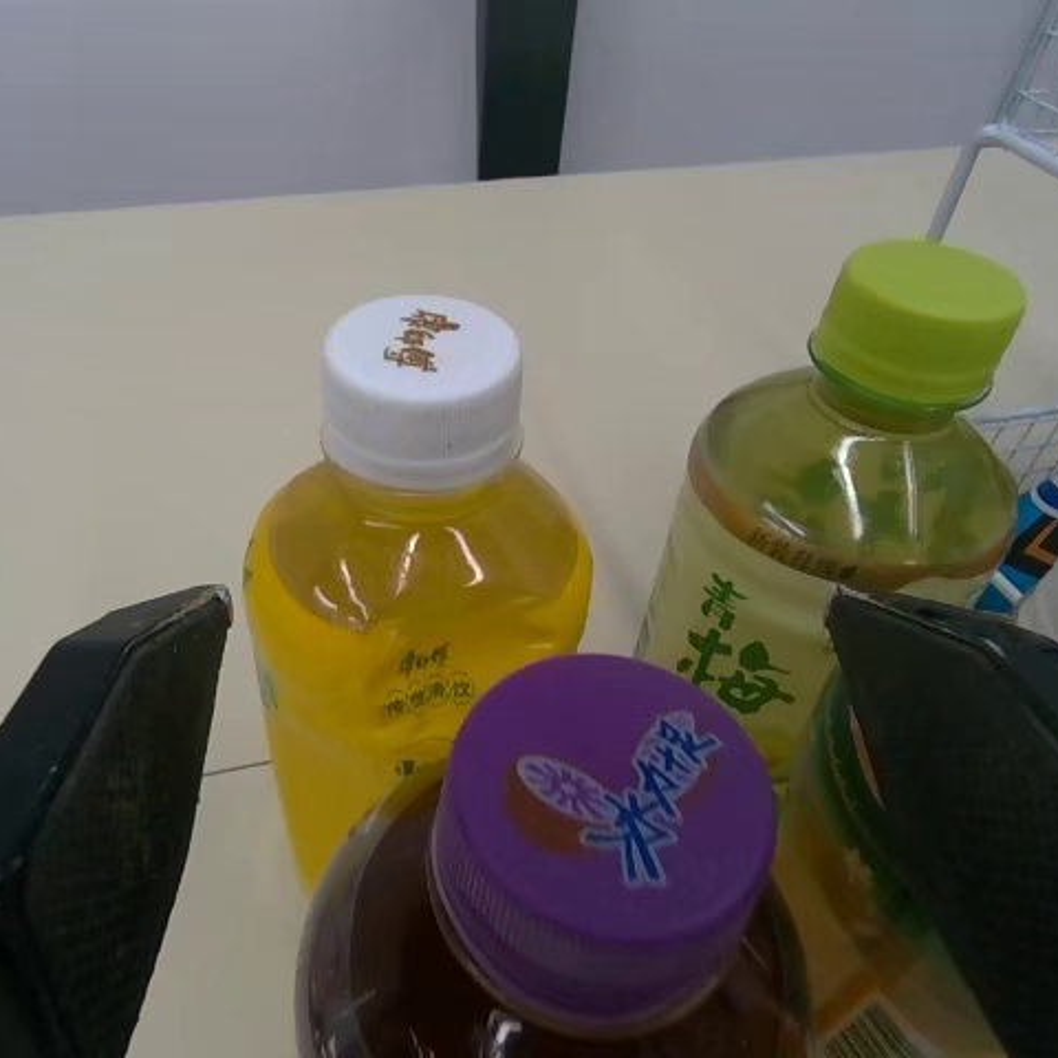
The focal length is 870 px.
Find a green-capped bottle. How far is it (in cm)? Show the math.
Position in the image: (843, 472)
Endpoints: (740, 390), (969, 596)
Apparent size = √((969 - 740)² + (596 - 390)²) = 308 px
True size ≈ 5.7 cm
Distance from the camera = focal length × true size / apparent size = 870 × 5.7 / 308 = 16.1 cm
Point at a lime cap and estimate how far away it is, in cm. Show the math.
Position in the image: (922, 318)
Endpoints: (835, 282), (1001, 356)
Apparent size = √((1001 - 835)² + (356 - 282)²) = 182 px
True size ≈ 2.8 cm
Distance from the camera = focal length × true size / apparent size = 870 × 2.8 / 182 = 13.4 cm
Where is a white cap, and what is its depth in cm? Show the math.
Position in the image: (422, 375)
Endpoints: (325, 393), (519, 393)
Apparent size = 519 - 325 = 194 px
True size ≈ 2.8 cm
Distance from the camera = focal length × true size / apparent size = 870 × 2.8 / 194 = 12.6 cm
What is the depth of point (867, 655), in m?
0.094
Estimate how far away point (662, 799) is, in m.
0.072
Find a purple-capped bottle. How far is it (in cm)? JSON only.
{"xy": [558, 898], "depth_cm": 6.6}
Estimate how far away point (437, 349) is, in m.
0.125
